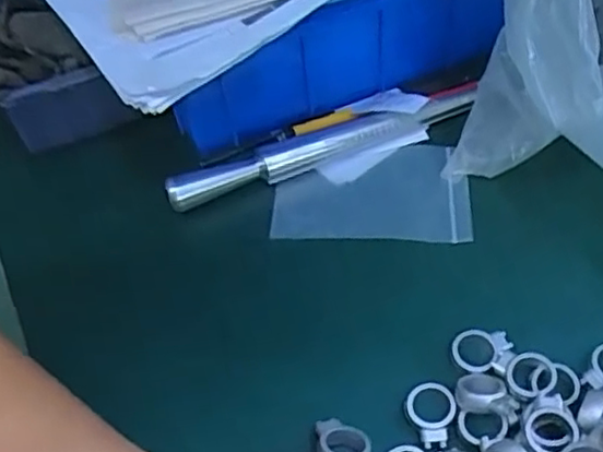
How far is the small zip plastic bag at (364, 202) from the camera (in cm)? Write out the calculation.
Edges: (274, 193), (470, 194)
True span ≈ 12.7 cm
Apparent span = √((470 − 274)² + (194 − 193)²) = 196 px
Focal length ≈ 700 px
Depth = focal length × true span ÷ apparent span = 700 × 12.7 ÷ 196 = 45.4 cm
